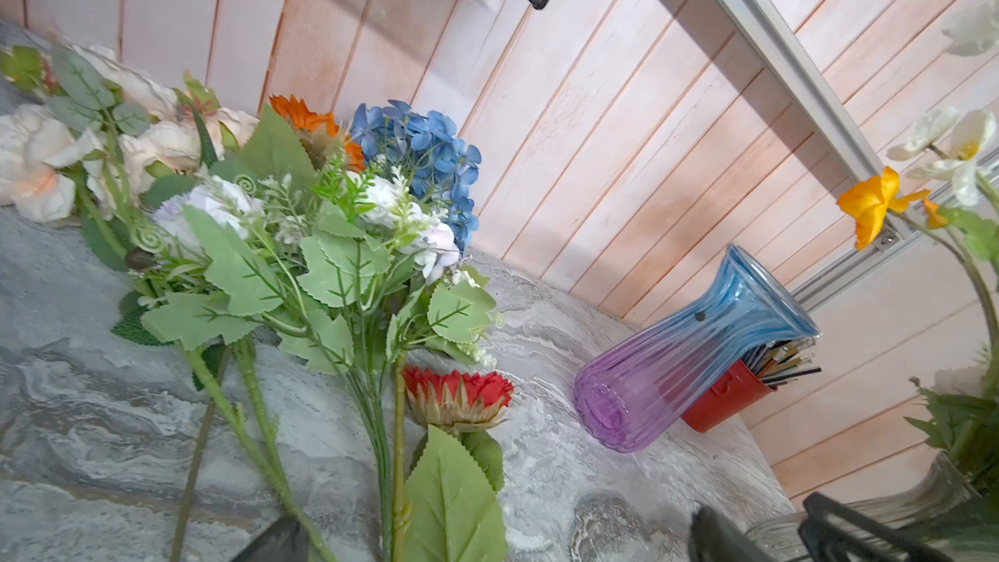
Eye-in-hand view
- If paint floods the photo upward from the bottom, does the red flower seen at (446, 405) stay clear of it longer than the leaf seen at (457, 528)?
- yes
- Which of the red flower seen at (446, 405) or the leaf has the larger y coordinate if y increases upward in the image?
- the red flower
